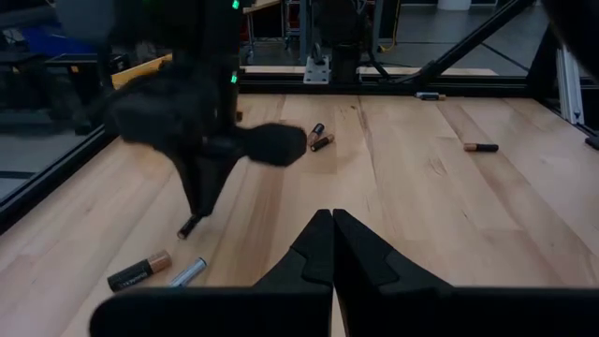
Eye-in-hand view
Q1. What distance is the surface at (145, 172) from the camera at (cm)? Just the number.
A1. 38.8

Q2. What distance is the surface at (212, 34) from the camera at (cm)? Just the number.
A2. 23.3

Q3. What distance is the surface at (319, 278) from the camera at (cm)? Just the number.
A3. 6.0

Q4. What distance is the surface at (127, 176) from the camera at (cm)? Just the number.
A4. 38.2

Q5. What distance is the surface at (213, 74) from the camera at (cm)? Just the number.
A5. 24.1

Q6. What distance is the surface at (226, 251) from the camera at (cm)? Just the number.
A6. 28.3

